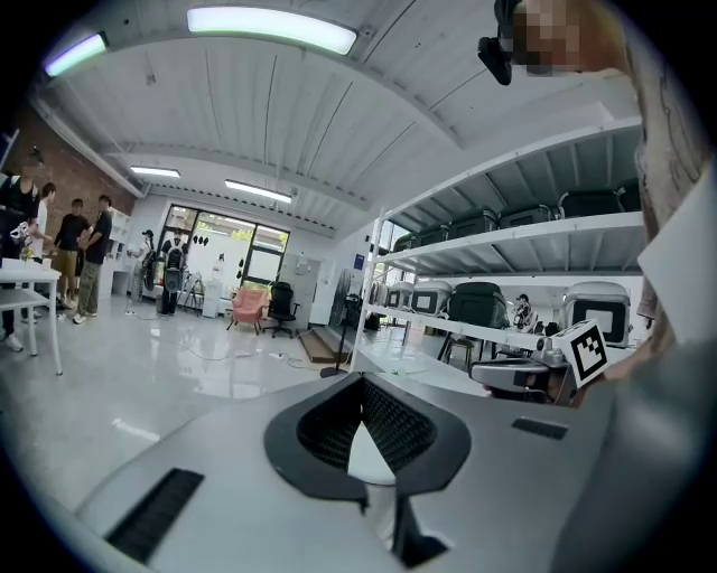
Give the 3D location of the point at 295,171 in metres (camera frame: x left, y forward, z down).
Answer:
(1.065, 2.421, -1.937)

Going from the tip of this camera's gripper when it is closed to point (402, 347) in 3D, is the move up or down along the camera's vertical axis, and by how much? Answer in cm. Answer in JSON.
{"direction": "down", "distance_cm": 59.2}

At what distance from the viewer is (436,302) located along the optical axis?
1053 millimetres

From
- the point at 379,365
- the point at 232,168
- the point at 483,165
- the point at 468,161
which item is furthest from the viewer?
the point at 232,168

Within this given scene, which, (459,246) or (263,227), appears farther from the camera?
(263,227)

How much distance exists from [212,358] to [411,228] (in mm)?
2852

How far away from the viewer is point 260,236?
4.006 m

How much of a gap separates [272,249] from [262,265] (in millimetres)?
516

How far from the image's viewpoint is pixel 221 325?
2.884m

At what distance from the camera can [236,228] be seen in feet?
12.198

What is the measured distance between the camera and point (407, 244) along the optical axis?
138.8cm

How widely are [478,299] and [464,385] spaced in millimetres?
564

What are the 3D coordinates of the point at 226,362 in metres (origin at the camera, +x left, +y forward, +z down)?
(1.667, 1.724, 0.947)

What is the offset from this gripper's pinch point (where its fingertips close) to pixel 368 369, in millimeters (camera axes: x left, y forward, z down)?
(-66, 1203, 628)

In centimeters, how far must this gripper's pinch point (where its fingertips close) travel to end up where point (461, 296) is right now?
101.4

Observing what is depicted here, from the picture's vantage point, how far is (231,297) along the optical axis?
12.034 ft

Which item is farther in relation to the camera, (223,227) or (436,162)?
(223,227)

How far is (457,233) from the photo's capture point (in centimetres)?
93.1

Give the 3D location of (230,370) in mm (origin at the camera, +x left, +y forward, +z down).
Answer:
(1498, 1580, 978)

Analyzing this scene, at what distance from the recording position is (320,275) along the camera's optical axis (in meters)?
4.375

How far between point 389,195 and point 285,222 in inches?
111.28

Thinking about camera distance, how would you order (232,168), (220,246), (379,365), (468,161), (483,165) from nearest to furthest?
1. (483,165)
2. (379,365)
3. (468,161)
4. (232,168)
5. (220,246)

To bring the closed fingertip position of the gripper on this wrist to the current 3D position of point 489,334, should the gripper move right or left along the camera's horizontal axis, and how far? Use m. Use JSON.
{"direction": "right", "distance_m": 0.534}

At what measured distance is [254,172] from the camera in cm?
217.0

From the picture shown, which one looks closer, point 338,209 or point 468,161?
point 468,161

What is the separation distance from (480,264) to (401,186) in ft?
6.443

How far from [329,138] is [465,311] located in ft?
7.799
